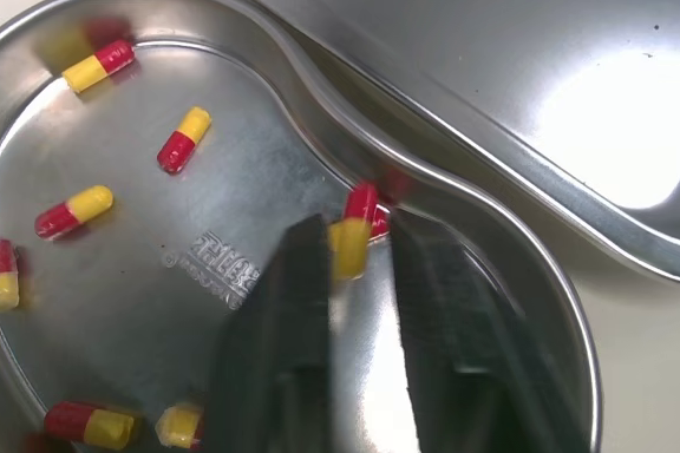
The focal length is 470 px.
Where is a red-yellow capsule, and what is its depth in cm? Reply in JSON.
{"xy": [117, 54], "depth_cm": 13.9}
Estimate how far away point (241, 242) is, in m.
0.13
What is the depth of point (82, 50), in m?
0.14
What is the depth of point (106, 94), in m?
0.14
